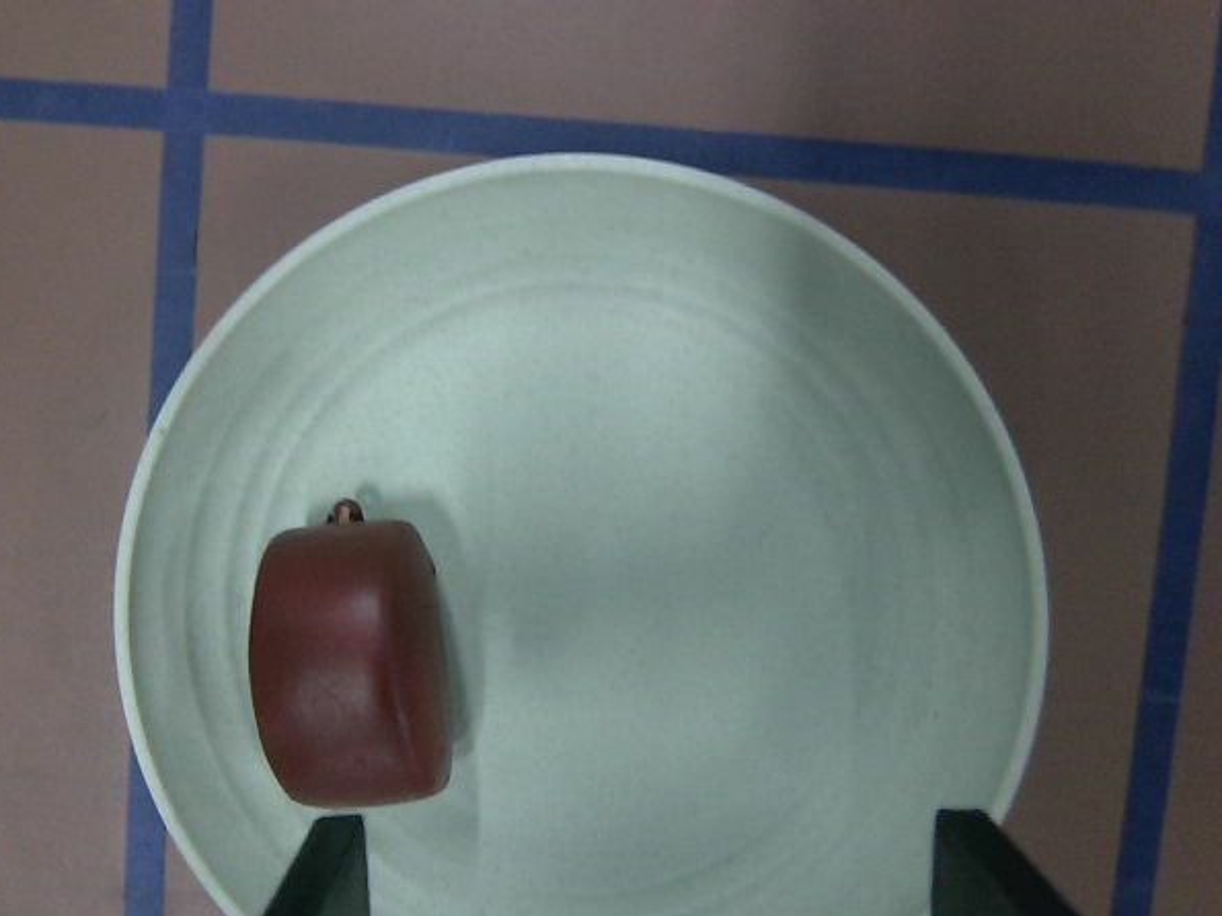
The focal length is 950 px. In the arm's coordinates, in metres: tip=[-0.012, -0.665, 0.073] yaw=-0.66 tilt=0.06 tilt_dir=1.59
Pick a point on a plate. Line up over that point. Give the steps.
Plate: at (703, 473)
Spot straight below the gripper: (633, 722)
Offset right in the image ≈ 0.017 m
Offset up in the image ≈ 0.059 m
Image right, in the arm's axes = (cos(yaw), sin(yaw)) = (cos(-0.66), sin(-0.66)) = (0.790, -0.613)
Image up, in the arm's axes = (-sin(yaw), cos(yaw)) = (0.613, 0.790)
Move = offset right · image right + offset up · image up = 0.017 · (0.790, -0.613) + 0.059 · (0.613, 0.790) = (0.050, 0.036) m
Goal = tip + move = (-0.012, -0.665) + (0.050, 0.036) = (0.038, -0.629) m
Distance to move = √(0.050² + 0.036²) = 0.062 m
Lined up to begin with (within 0.02 m)? 0.062 ≥ 0.02, so no
